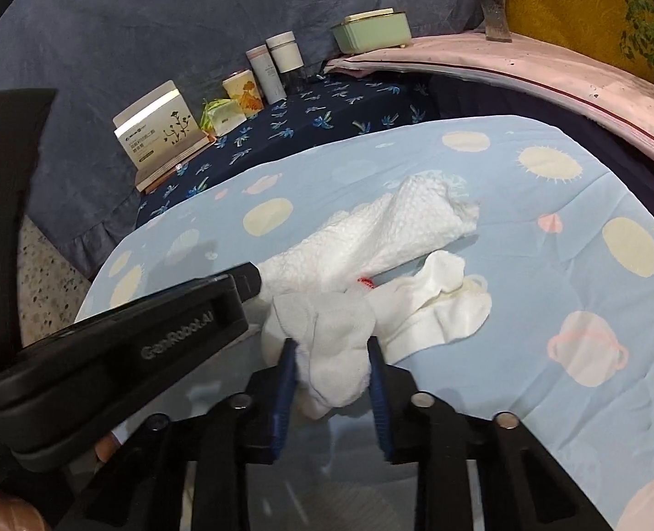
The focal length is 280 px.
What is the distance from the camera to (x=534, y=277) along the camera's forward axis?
0.407 ft

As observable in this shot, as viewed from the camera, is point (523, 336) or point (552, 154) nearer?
point (523, 336)

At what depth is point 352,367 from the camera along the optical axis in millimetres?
95

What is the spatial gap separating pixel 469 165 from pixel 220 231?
0.744 feet

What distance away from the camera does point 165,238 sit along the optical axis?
29.8 centimetres

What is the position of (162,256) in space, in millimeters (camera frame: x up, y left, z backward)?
(11, 177, -269)

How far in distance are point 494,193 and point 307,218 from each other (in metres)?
0.143

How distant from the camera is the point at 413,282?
133 mm

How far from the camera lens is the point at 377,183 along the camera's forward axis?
221mm

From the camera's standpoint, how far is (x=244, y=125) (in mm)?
637

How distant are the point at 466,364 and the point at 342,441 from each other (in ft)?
0.214

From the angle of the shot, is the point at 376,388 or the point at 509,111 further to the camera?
the point at 509,111

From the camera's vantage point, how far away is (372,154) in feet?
0.846

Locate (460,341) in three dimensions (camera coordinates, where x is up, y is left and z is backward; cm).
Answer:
(-3.5, -6.3, -11.9)

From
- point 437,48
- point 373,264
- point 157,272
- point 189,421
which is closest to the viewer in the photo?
point 189,421

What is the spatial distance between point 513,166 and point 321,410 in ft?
0.745

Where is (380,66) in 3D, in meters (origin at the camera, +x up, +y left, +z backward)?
(0.467, -0.121, -0.536)

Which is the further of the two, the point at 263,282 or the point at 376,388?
the point at 263,282

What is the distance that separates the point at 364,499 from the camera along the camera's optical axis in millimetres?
85

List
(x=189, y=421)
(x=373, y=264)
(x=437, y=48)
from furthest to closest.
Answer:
(x=437, y=48)
(x=373, y=264)
(x=189, y=421)

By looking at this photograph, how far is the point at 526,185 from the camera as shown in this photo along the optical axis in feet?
0.557

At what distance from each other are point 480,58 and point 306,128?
1.132 ft

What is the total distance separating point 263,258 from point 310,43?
32.33 inches
